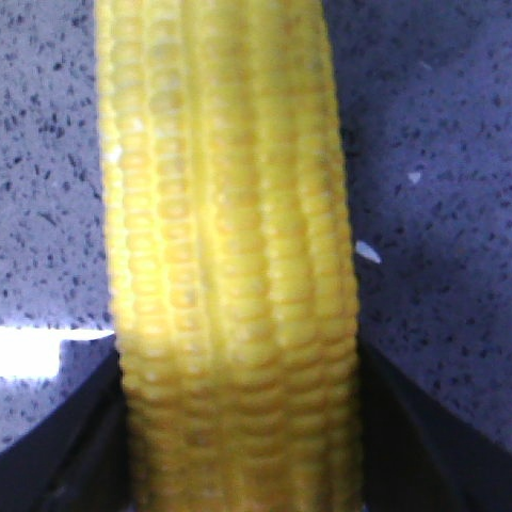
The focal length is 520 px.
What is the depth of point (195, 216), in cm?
8.3
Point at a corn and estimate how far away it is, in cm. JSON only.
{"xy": [234, 306], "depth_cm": 8.2}
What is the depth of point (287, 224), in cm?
8.5
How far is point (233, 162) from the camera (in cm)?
8.4
